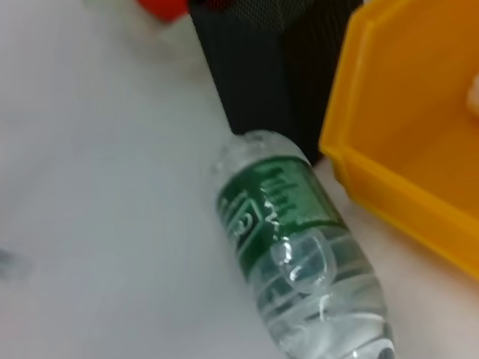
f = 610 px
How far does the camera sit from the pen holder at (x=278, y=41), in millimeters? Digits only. 313
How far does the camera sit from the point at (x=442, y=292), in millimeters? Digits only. 314
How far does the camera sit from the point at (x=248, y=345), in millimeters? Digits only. 322
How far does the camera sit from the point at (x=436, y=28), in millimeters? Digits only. 318
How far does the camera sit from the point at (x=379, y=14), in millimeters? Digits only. 289
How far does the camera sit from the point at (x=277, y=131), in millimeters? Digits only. 380
